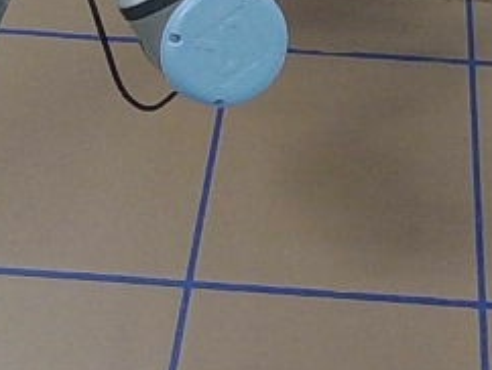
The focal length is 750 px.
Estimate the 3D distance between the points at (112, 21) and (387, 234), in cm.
59.9
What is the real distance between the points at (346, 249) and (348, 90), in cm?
26.7
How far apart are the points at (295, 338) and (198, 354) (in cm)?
12.7
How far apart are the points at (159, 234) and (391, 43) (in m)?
0.484
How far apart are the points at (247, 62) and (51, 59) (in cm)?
68.4
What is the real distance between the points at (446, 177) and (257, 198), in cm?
28.1
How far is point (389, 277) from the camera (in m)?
1.029
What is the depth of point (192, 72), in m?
0.652
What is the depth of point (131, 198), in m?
1.093
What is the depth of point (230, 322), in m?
0.993
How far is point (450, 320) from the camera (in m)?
0.996
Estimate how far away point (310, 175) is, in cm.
111.7
